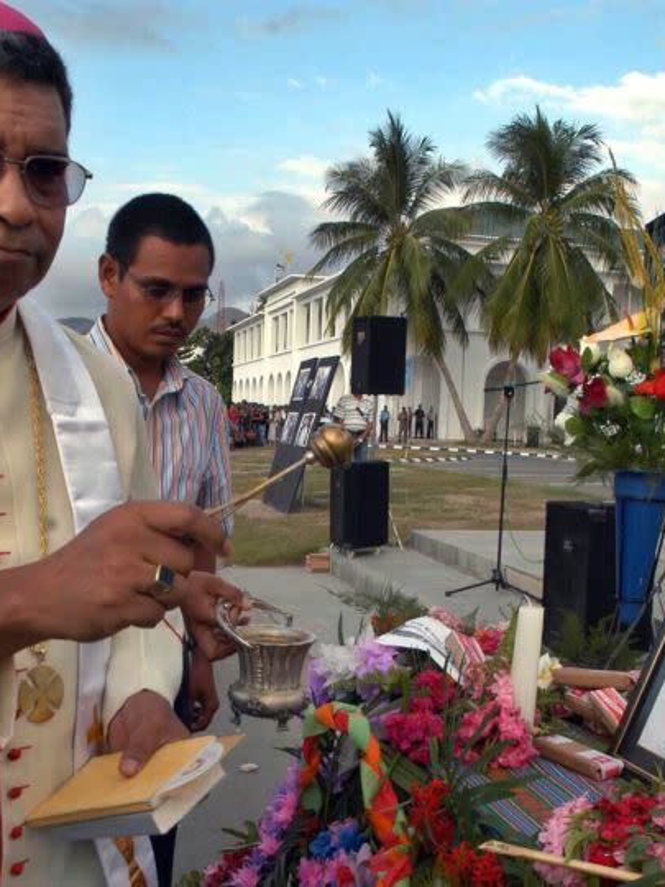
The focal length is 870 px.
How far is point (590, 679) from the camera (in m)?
1.954
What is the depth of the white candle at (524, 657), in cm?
169.1
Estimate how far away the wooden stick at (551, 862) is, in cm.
115.1
